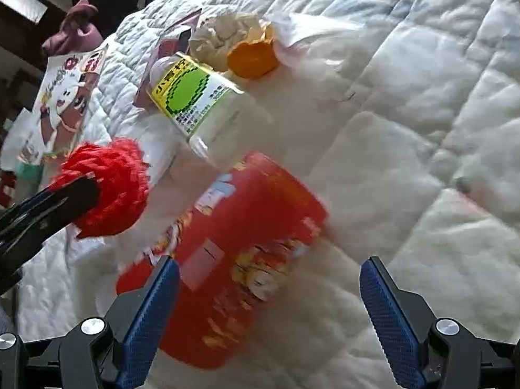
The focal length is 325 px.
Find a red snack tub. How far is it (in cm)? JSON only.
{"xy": [225, 259], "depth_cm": 14.0}
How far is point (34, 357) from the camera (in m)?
0.060
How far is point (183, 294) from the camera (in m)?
0.135
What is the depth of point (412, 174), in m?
0.165
